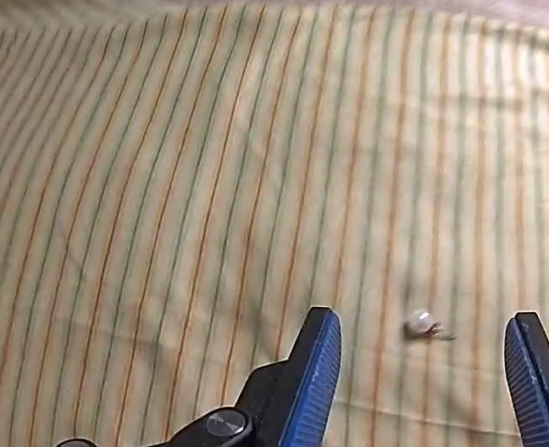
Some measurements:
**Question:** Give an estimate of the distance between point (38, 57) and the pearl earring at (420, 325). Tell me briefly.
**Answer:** roughly 22.0 centimeters

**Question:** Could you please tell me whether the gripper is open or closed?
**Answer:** The gripper is open, with a clear gap between its two jaws.

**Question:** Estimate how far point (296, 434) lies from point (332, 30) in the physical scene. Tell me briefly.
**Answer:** Roughly 20.6 centimeters.

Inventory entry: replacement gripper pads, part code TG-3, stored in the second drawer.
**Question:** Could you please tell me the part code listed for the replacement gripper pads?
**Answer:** TG-3

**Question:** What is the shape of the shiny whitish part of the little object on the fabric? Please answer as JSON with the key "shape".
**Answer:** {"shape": "round"}

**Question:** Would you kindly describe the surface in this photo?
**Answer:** It is a slightly wrinkled, pale cloth with thin coloured stripes.

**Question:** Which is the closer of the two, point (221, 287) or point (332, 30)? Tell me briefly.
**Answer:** Point (221, 287) is nearer the lens.

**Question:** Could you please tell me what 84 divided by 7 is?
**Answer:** It is 12.

